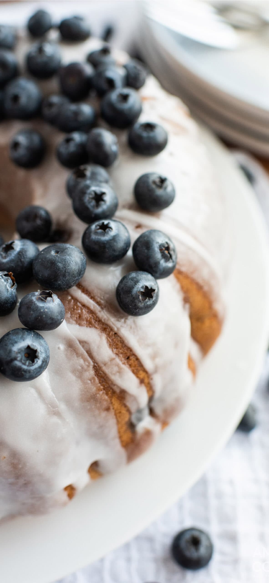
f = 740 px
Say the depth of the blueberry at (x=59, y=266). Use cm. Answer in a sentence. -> The depth is 22.1 centimetres.
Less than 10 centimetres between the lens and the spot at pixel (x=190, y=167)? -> no
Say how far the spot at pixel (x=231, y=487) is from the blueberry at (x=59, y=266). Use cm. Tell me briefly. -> Estimated: 11.5 centimetres.
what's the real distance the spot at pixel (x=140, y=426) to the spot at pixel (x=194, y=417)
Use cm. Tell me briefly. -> About 2.8 centimetres, straight-line.
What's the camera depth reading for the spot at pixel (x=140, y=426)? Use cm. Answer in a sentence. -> That's 24.8 centimetres.
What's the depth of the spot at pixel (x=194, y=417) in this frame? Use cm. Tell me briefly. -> Roughly 26.8 centimetres from the viewpoint.
